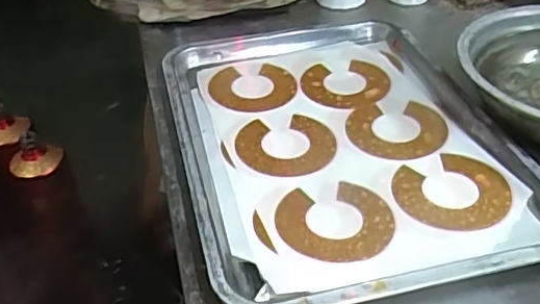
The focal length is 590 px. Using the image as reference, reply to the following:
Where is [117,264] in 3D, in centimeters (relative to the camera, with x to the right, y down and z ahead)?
(-22.8, 16.8, 86.5)

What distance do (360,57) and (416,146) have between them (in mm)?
155

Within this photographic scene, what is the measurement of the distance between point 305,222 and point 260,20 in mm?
328

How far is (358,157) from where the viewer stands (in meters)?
0.483

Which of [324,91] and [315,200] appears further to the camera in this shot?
[324,91]

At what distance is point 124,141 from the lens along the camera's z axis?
1504 millimetres

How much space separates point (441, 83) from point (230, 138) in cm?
21.9

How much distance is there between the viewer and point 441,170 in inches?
18.51

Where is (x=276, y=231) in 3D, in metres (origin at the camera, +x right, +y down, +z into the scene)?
(0.004, 0.057, 0.420)

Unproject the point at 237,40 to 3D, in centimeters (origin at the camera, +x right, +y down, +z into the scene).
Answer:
(-3.4, -11.7, 61.5)

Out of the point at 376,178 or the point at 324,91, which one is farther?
the point at 324,91

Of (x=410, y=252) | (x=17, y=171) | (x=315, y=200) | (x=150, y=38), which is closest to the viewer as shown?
(x=410, y=252)

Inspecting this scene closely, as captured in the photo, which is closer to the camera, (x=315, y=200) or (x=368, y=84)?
(x=315, y=200)

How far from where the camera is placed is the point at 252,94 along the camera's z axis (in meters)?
0.562

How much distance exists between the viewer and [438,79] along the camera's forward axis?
577 millimetres

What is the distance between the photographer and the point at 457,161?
1.557 ft

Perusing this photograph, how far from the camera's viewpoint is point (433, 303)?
373mm

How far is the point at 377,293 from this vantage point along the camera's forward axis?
356 millimetres

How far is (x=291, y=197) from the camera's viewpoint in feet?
1.479

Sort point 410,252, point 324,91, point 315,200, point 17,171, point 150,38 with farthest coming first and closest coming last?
point 17,171
point 150,38
point 324,91
point 315,200
point 410,252

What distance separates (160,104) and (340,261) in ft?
0.769

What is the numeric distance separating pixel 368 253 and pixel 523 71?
0.269 metres

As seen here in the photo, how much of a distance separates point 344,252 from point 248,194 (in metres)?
0.089
